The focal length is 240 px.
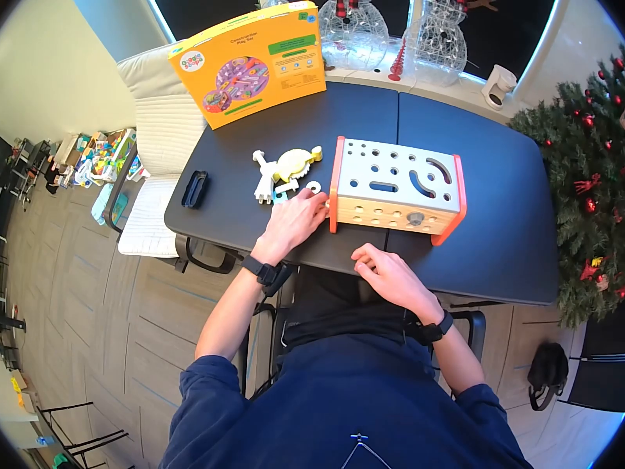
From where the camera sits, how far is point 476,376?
29.4cm

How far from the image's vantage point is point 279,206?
1.514 feet

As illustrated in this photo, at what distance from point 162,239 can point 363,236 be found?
0.883m

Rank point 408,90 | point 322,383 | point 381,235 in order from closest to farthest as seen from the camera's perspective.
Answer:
1. point 322,383
2. point 381,235
3. point 408,90

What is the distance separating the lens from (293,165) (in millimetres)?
558

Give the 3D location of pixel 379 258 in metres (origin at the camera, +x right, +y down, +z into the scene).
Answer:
(0.113, 0.040, 0.395)

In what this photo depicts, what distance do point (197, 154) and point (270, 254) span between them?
0.466 meters

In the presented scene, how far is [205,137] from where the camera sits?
675 mm

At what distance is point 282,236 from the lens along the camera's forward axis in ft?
1.376

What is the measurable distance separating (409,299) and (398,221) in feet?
0.496

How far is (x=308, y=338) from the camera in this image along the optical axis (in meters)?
0.538

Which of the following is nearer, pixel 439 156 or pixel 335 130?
pixel 439 156

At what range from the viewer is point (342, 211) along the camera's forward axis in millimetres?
440

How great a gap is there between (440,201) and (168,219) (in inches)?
26.32

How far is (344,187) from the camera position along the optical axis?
0.397m

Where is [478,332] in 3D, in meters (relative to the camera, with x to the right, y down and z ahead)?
(0.377, 0.223, 0.414)

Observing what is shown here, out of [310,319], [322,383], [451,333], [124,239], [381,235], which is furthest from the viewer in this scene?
[124,239]

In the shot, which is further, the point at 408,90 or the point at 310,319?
the point at 408,90

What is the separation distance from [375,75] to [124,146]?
190.2 cm

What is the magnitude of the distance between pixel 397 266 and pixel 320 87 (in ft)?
1.935

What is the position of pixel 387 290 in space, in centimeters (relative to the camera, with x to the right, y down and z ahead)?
(12.3, 9.3, 37.6)

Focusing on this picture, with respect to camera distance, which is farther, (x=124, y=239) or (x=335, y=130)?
(x=124, y=239)

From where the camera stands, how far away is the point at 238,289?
37.2 cm
